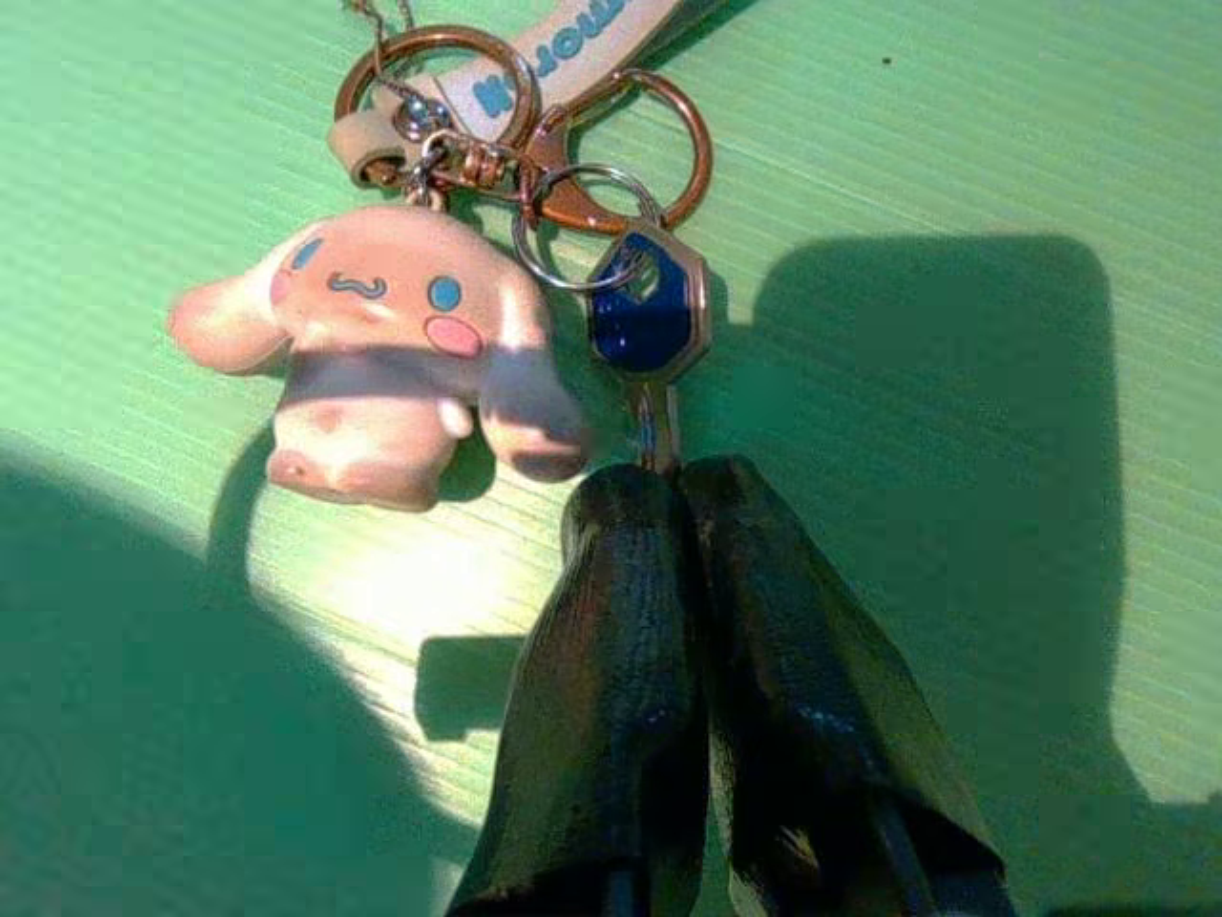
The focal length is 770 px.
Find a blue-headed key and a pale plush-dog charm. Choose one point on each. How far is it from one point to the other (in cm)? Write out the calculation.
Blue-headed key: at (646, 314), depth ≈ 10.3 cm
Pale plush-dog charm: at (382, 354), depth ≈ 10.5 cm
Gap in the image plane ≈ 3.6 cm
Depth gap = 10.5 − 10.3 = 0.2 cm
Total distance = √(gap in the image plane² + depth gap²) = √(3.6² + 0.2²) = 3.6 cm
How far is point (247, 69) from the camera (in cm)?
12.8
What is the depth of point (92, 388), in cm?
12.1
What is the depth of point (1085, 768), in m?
0.108
